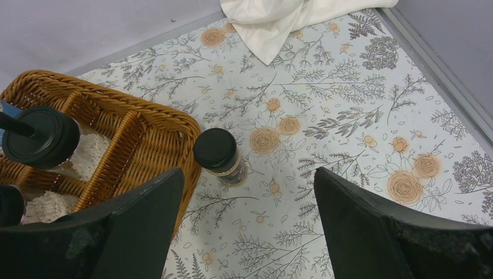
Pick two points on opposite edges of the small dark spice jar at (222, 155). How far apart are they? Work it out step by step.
Physical size ≈ 3.8 cm
Edge pixels: (209, 172), (235, 140)
Size in pixels = √((235 - 209)² + (172 - 140)²) = 41 px
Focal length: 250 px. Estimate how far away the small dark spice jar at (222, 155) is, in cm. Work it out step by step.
Distance = focal length · physical size / size in pixels = 250 · 3.8 / 41 = 23.2 cm
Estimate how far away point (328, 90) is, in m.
0.359
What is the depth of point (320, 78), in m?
0.367
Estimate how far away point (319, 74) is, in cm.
36.9
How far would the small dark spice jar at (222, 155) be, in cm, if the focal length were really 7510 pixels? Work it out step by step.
Distance = focal length · physical size / size in pixels = 7510 · 3.8 / 41 = 696.0 cm
